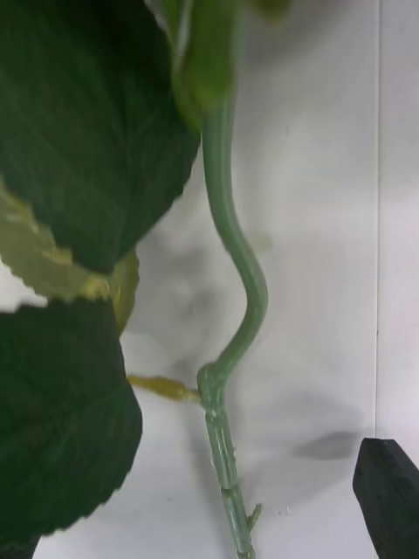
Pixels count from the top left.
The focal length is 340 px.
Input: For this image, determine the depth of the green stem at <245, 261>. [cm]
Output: 8.2
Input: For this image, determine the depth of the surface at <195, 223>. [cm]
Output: 7.7
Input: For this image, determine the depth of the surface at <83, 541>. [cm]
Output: 11.7
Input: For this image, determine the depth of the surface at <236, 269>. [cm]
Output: 8.2
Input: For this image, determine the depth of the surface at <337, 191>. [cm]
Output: 7.7
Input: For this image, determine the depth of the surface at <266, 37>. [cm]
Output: 6.5
